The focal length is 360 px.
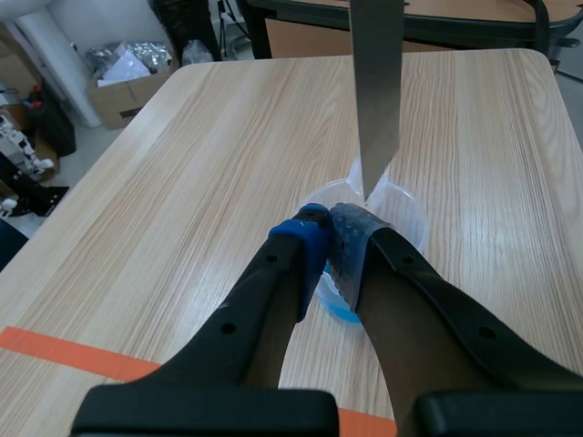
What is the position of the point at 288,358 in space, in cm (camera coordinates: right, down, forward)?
(-0.5, 10.6, 28.3)

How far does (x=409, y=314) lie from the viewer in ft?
0.28

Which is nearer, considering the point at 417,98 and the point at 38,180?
the point at 417,98

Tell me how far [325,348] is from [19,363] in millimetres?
276

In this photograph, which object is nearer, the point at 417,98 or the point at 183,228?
the point at 183,228

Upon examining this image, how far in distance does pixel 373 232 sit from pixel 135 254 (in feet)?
1.11

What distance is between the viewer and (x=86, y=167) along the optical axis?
6.240 ft

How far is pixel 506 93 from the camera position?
0.46 m

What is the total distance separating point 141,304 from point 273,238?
11.06 inches

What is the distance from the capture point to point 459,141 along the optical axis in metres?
0.41

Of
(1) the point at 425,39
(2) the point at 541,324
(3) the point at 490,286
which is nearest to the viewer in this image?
(2) the point at 541,324

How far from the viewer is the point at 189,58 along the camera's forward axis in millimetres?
2172

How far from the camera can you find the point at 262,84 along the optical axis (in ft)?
1.91

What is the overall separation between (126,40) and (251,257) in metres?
2.38

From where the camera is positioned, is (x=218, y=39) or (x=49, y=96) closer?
(x=49, y=96)

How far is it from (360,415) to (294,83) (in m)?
0.48

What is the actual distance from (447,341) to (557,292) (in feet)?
0.92

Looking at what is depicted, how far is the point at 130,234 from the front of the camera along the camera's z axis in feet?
1.33

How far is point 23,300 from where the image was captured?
0.37 metres

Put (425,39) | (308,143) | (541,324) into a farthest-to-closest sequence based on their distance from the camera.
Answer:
1. (425,39)
2. (308,143)
3. (541,324)

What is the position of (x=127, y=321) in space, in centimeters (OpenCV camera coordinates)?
(-15.5, 9.0, 33.0)

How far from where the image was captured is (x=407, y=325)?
0.09m

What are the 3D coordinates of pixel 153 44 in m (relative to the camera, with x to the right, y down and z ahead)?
(-0.850, -1.092, 2.140)
